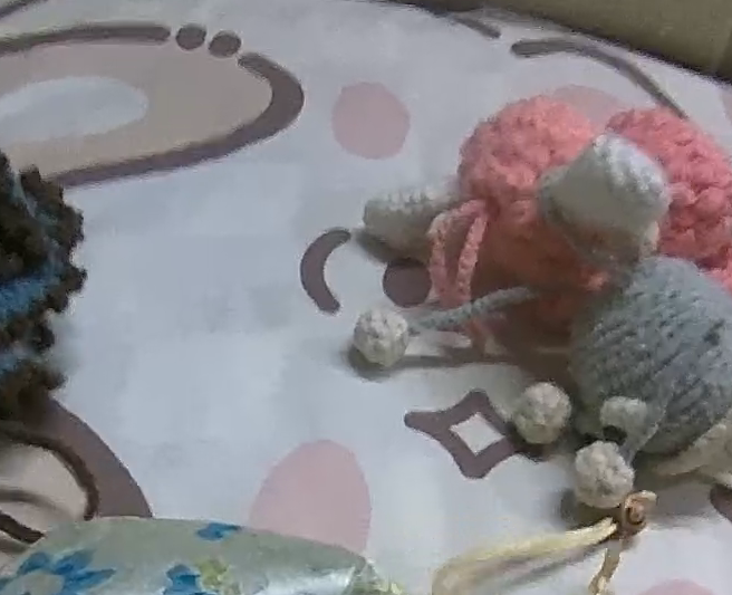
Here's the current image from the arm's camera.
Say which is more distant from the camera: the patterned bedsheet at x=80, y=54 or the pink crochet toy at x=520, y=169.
The patterned bedsheet
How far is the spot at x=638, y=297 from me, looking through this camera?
20.1 centimeters
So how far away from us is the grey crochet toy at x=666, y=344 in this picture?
19.3 centimeters
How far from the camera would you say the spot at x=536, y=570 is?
19.1 centimeters
